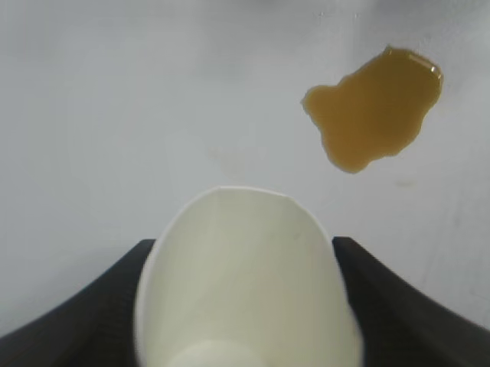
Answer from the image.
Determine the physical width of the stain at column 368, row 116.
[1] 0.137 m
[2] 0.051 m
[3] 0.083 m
[2]
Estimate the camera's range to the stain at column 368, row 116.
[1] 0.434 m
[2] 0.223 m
[2]
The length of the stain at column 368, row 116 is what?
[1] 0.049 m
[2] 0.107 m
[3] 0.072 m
[3]
